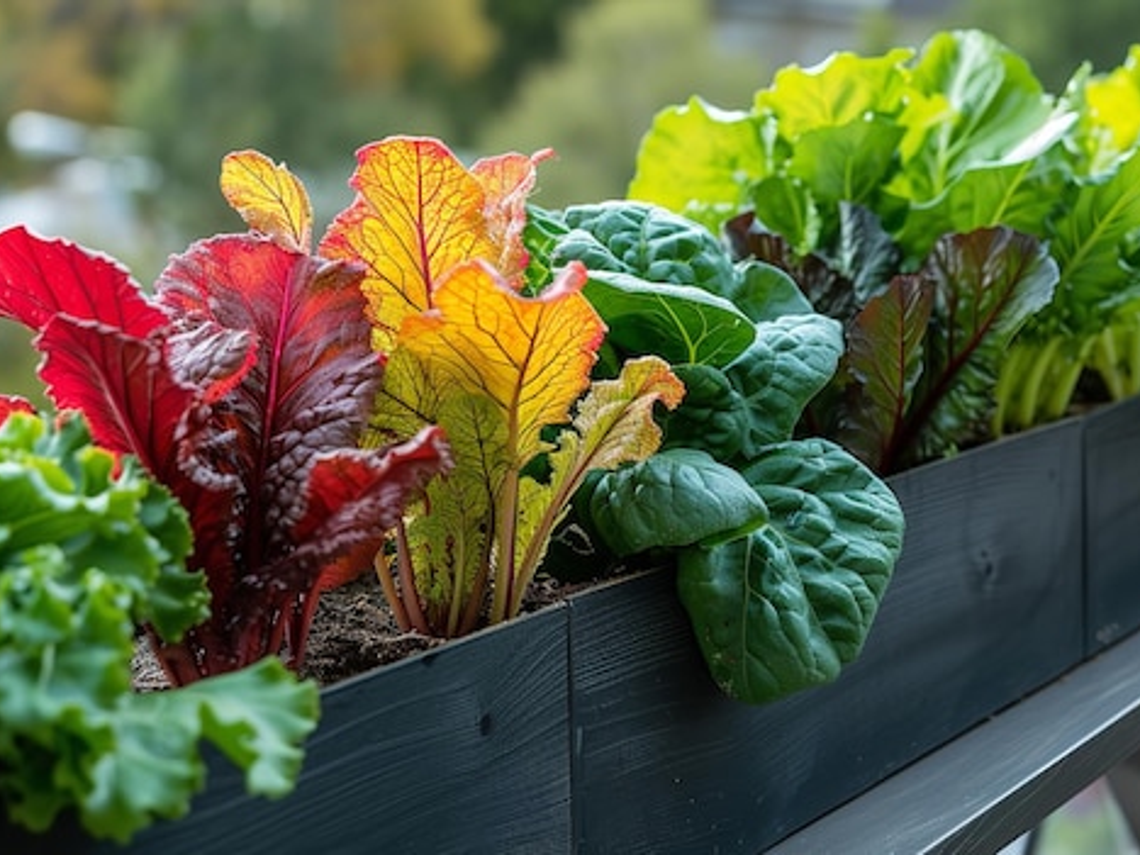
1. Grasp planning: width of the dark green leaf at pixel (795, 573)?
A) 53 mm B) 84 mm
B
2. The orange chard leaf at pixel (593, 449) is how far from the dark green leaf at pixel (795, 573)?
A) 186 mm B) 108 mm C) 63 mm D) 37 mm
B
